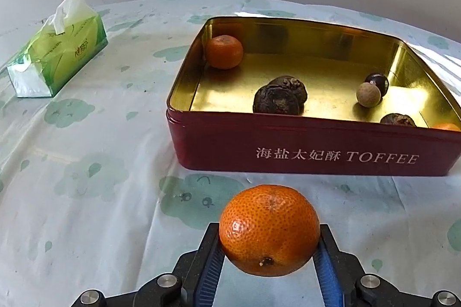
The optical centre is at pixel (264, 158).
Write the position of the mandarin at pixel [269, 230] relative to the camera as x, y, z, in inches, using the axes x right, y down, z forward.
(0.0, 1.0, 3.8)
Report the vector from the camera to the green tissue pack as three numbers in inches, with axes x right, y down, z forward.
(-10.0, -6.3, 9.6)
